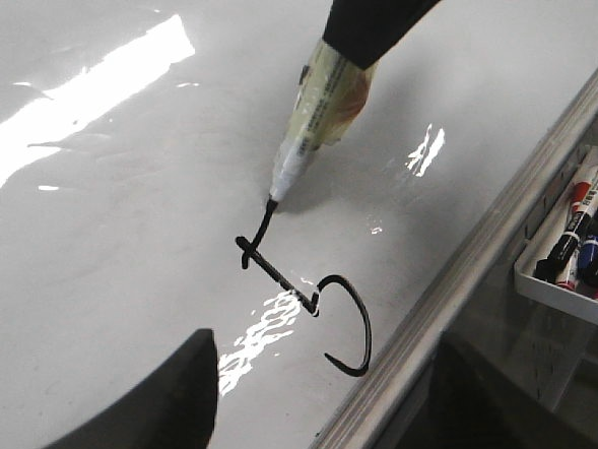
What's the range from the camera to the marker at (574, 234) in inches?

17.4

Relative to my gripper, is the marker at (574, 234) on the left or the right?

right

